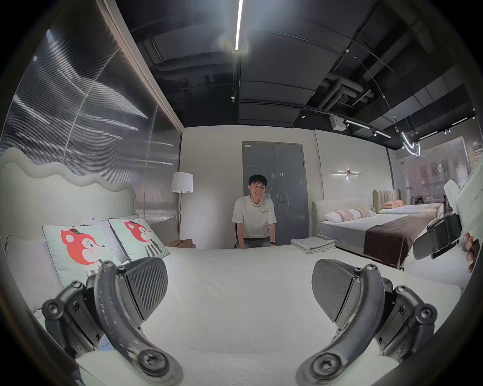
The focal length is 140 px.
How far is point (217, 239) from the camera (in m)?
2.694
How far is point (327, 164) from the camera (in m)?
3.071
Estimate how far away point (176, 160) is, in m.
2.743
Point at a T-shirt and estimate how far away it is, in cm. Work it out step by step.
Location: (255, 217)
Edges: (232, 216), (275, 216)
Size in the image = 275 - 232 = 43 px
Actual size ≈ 45.6 cm
Depth = focal length × actual size / size in the image = 140 × 45.6 / 43 = 148.5 cm
